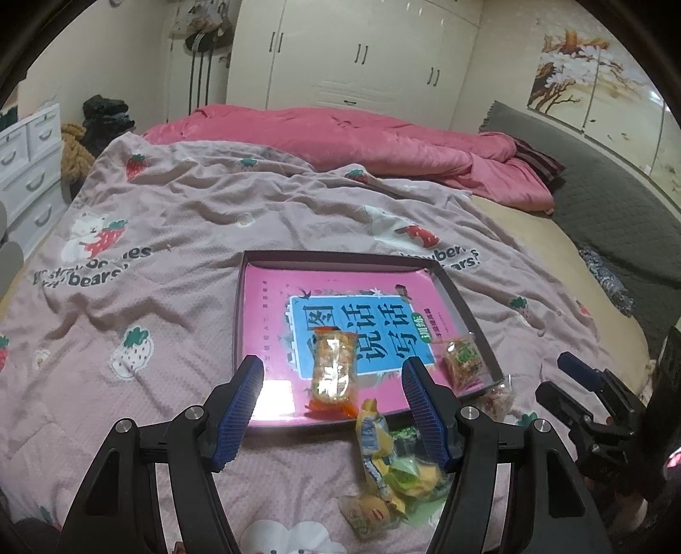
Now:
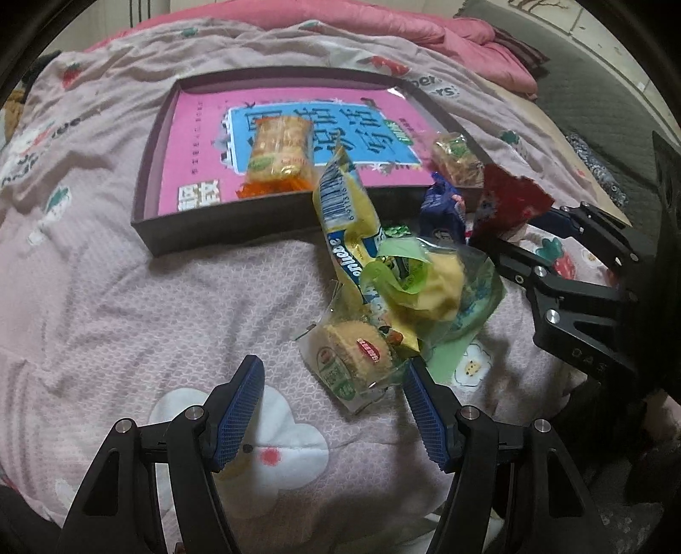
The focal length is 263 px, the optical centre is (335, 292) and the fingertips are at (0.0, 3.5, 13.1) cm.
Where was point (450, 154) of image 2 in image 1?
[457, 360]
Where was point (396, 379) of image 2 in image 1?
[391, 525]
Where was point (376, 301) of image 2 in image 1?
[385, 489]
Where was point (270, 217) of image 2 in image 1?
[326, 428]
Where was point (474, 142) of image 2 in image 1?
[482, 335]
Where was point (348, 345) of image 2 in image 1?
[368, 512]
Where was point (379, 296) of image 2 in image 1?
[386, 486]
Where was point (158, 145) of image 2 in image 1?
[239, 338]
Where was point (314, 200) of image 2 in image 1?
[357, 431]
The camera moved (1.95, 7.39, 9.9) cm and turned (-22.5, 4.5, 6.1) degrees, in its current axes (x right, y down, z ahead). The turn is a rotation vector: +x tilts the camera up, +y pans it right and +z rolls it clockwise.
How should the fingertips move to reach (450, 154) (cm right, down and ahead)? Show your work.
In image 1: (457, 360)
Lens distortion: too large to triangulate
Estimated depth ≈ 19.5 cm
Right of the camera ≈ 10.3 cm
Down from the camera ≈ -12.2 cm
From the fingertips = (right, down, depth) - fingertips = (10.3, -12.2, 19.5) - (0.0, 3.5, 13.1) = (10.3, -15.7, 6.4) cm
Between the fingers? no
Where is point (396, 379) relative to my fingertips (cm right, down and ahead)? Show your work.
In image 1: (391, 525)
Lens distortion: too large to triangulate
Estimated depth ≈ 11.1 cm
Right of the camera ≈ 2.8 cm
Down from the camera ≈ 3.9 cm
From the fingertips = (right, down, depth) - fingertips = (2.8, 3.9, 11.1) - (0.0, 3.5, 13.1) = (2.8, 0.4, -2.0) cm
Between the fingers? maybe
